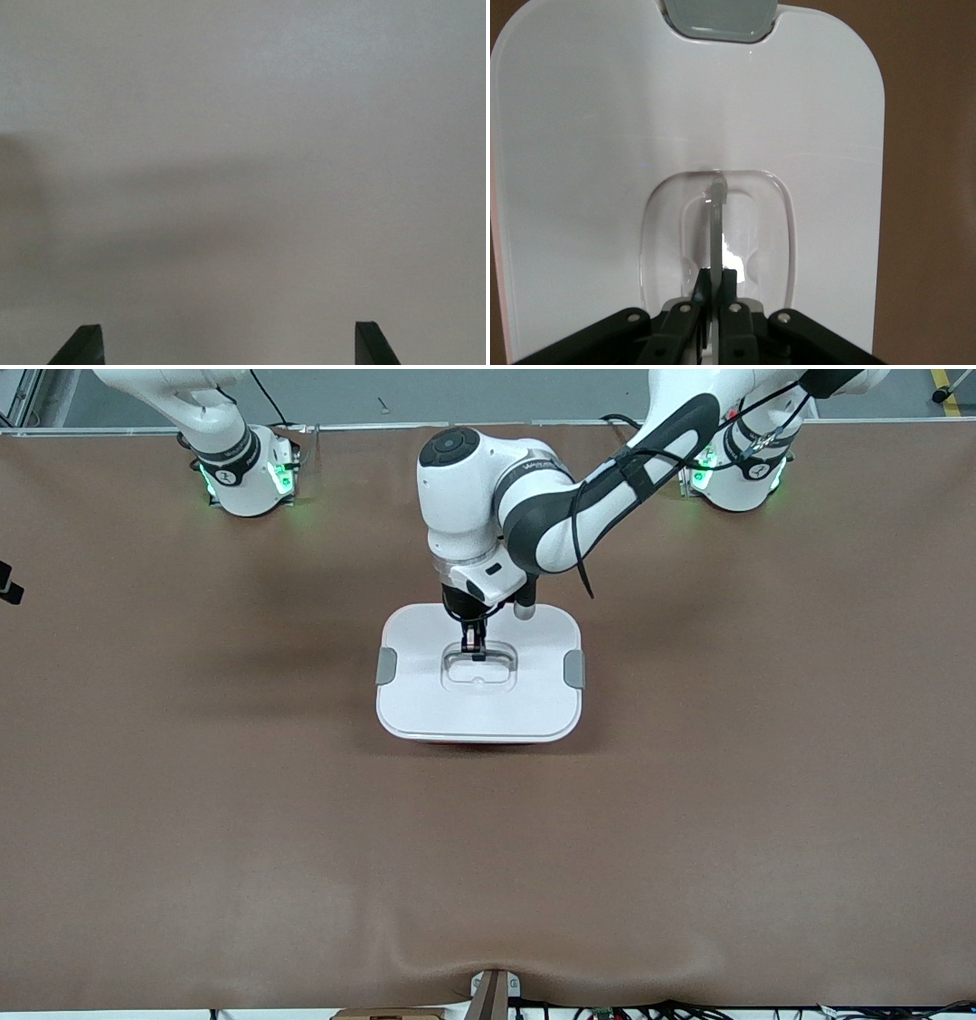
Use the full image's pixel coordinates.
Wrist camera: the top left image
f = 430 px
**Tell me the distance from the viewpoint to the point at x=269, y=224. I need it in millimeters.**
615 millimeters.

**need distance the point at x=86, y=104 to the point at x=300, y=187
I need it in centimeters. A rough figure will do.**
32 centimeters.

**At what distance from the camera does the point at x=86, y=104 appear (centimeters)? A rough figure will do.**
59 centimeters.

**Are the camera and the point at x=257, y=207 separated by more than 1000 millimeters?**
No.

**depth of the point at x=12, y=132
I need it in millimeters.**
605 millimeters.

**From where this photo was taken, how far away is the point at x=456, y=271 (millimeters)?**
616 millimeters.

